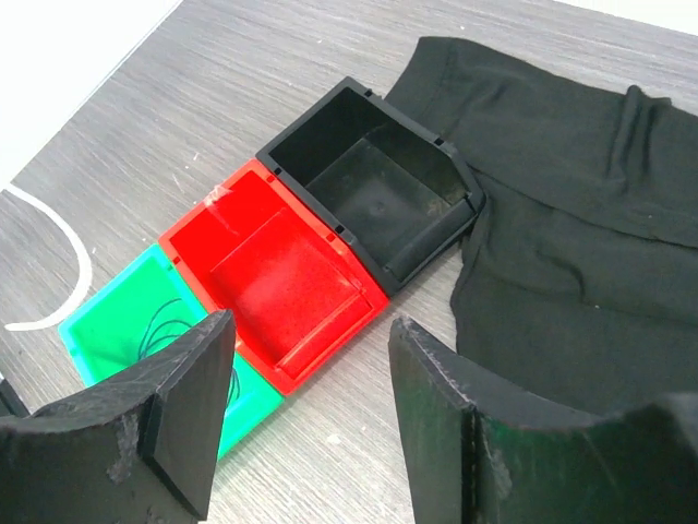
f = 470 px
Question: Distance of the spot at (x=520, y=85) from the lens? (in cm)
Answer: Approximately 47.4 cm

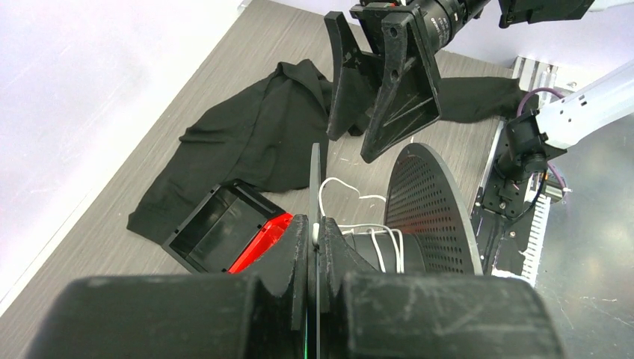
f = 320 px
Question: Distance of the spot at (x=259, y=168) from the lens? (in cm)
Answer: Approximately 65.3 cm

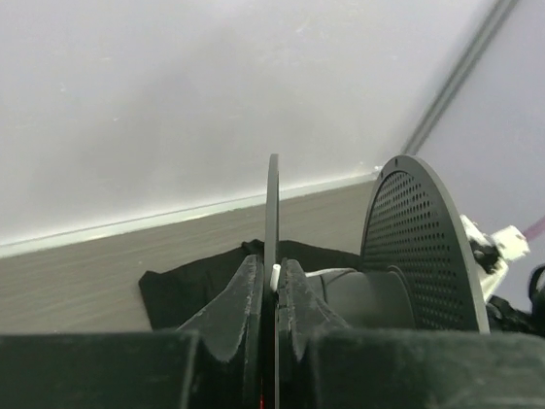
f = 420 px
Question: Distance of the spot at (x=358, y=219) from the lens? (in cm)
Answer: Approximately 96.6 cm

